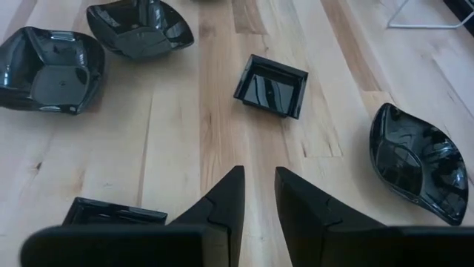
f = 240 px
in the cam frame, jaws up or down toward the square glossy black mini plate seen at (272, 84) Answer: up
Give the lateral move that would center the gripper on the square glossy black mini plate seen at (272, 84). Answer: 1.0 inches to the right
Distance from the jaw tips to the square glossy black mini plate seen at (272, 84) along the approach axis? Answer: 6.1 inches
